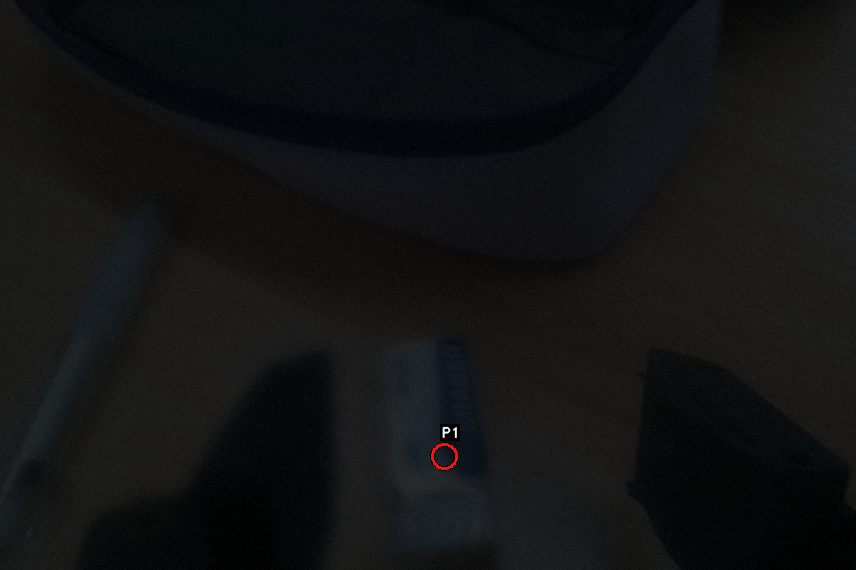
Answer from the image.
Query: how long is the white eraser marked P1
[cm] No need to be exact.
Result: 4cm
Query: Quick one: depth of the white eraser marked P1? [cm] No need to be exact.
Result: 12cm
